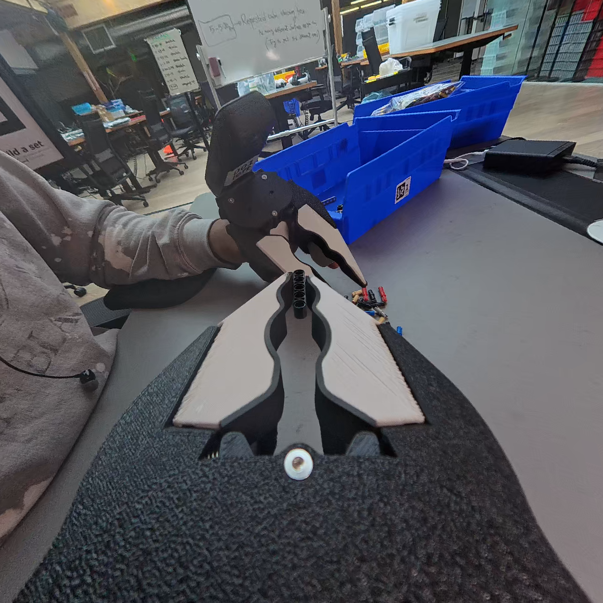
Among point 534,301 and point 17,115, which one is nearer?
point 534,301

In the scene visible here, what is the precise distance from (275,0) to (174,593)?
2.679m

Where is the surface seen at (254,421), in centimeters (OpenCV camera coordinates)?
(-1.3, 3.2, 6.8)

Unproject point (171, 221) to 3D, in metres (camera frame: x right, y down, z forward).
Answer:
(-0.174, -0.107, 0.338)

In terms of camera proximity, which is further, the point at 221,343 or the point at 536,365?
the point at 536,365

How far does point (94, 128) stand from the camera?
8.777 feet

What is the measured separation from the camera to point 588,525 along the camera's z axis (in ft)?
0.435

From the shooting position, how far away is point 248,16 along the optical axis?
1.748m

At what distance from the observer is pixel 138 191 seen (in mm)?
3491

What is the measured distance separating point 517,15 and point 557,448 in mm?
6485

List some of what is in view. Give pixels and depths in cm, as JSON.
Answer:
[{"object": "worktop", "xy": [489, 293], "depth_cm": 25.7}, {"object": "pins", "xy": [370, 300], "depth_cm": 28.4}, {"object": "black beam", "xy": [299, 295], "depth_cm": 13.6}, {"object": "whiteboard", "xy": [261, 36], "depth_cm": 181.6}, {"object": "black box", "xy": [528, 158], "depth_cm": 41.0}]

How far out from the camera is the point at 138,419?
64 millimetres

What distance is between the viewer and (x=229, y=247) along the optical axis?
307mm

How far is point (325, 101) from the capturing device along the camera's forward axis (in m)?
3.496

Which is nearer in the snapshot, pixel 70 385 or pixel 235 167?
pixel 235 167

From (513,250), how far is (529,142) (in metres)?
0.311

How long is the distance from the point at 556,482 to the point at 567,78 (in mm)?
5756

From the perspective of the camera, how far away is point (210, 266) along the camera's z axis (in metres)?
0.347
